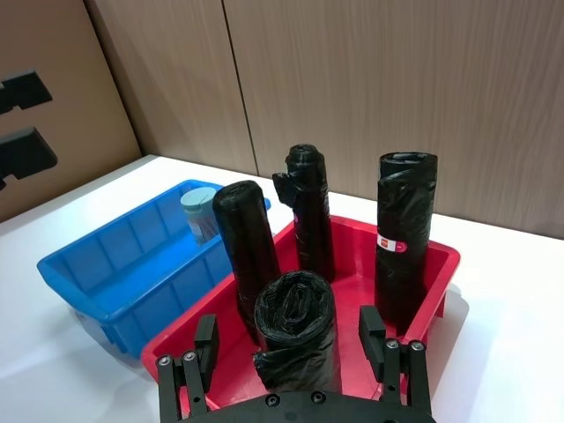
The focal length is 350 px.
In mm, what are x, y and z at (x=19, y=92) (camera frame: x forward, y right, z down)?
(201, -152, -70)

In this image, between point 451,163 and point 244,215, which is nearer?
point 244,215

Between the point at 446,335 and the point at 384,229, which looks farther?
the point at 446,335

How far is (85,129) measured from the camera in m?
0.785

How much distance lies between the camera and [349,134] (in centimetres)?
52.0

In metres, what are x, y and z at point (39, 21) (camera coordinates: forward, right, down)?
(0.678, -0.475, -0.376)

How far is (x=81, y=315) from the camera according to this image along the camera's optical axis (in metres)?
0.422

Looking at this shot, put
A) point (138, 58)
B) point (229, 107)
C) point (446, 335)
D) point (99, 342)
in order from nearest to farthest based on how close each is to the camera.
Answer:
point (446, 335) < point (99, 342) < point (229, 107) < point (138, 58)

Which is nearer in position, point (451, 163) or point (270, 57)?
point (451, 163)

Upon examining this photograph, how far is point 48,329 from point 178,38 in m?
0.518

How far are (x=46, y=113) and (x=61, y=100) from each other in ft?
0.135

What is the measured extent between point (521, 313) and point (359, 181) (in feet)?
0.932

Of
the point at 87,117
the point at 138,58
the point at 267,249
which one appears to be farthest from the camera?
the point at 87,117

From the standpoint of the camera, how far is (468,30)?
36.7 centimetres

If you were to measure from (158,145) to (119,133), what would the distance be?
97 mm

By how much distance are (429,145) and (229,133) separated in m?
0.380

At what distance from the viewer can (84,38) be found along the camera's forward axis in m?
0.746

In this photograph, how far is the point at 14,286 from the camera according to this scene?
0.494 m

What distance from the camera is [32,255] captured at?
56.2 centimetres

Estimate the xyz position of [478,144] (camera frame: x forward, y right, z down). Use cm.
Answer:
(41.8, 24.0, -8.2)

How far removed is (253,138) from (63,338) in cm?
43.1

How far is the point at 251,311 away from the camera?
32.1 cm

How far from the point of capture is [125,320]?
0.323 metres
